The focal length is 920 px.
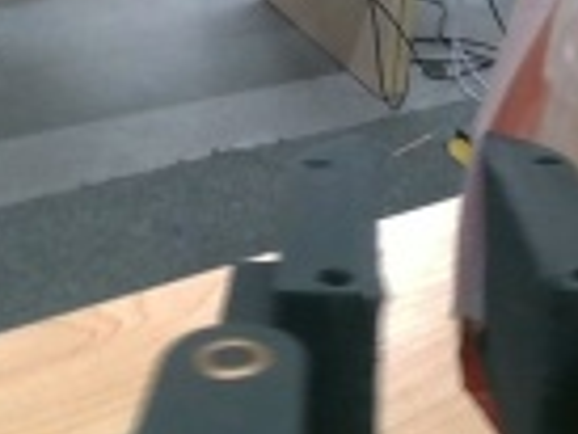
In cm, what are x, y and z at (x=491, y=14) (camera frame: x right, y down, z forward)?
(44.4, -44.3, 196.2)

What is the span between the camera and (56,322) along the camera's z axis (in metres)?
0.423

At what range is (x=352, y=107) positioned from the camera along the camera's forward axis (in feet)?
5.840

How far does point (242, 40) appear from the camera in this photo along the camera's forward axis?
78.44 inches

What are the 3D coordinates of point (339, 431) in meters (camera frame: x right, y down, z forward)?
(0.005, 0.019, 0.081)

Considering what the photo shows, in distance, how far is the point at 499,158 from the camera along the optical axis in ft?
0.344

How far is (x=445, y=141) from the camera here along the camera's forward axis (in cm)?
169.7

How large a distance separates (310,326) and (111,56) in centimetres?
189.2

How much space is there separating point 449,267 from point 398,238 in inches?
1.32

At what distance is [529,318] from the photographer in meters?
0.082

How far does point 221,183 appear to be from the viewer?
1558 millimetres

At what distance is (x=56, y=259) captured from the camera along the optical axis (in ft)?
4.534

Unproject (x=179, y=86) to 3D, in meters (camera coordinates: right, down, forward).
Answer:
(-0.215, -0.261, 1.820)

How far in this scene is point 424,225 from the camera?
49.4 cm
